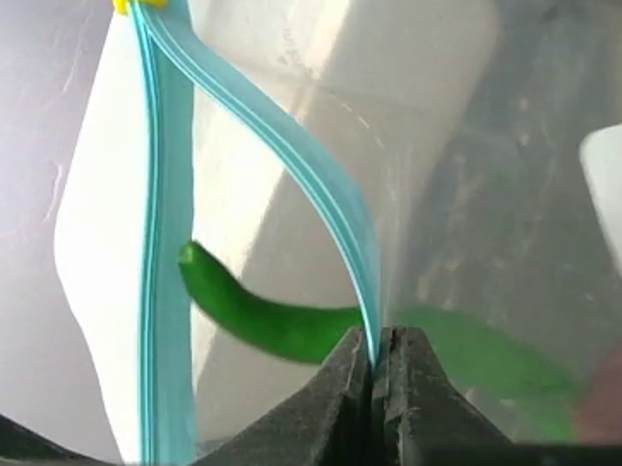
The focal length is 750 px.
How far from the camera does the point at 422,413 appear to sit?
0.096m

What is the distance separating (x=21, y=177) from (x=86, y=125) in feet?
0.362

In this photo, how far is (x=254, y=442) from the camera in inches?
3.53

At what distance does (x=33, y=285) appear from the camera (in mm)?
761

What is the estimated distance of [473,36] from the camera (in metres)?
0.434

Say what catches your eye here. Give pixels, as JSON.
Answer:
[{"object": "zip-top bag", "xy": [514, 93]}]

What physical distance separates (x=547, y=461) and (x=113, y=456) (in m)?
0.828

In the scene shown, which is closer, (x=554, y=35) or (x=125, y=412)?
(x=554, y=35)

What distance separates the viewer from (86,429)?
2.578ft

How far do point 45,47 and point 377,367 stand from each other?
71.7 centimetres

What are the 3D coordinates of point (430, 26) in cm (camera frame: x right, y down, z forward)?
(7.0, -11.9, 42.5)

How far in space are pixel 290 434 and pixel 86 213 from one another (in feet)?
2.133

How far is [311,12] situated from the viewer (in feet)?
1.309

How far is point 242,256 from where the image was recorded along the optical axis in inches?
17.26

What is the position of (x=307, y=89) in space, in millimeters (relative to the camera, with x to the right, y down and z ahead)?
(0, -75, 395)

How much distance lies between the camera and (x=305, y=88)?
1.298 feet
